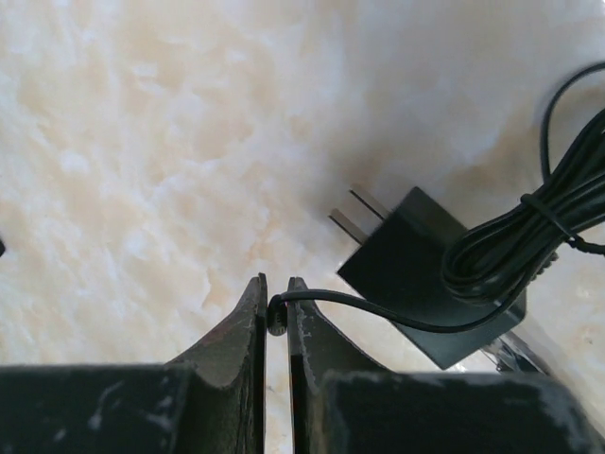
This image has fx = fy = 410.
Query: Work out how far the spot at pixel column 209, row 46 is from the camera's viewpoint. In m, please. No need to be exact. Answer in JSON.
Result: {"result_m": 0.16}
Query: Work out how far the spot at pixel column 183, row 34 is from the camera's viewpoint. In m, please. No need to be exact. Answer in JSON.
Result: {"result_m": 0.16}
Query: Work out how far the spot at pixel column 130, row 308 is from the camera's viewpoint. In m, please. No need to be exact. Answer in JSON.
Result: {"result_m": 0.25}
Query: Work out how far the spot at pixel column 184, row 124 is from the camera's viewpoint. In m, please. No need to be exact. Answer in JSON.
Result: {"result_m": 0.18}
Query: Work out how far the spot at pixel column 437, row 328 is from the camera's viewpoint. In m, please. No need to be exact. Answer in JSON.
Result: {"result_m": 0.13}
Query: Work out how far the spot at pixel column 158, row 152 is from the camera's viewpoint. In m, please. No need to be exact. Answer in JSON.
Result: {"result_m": 0.19}
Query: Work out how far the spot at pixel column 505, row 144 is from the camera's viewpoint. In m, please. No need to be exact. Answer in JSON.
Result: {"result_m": 0.13}
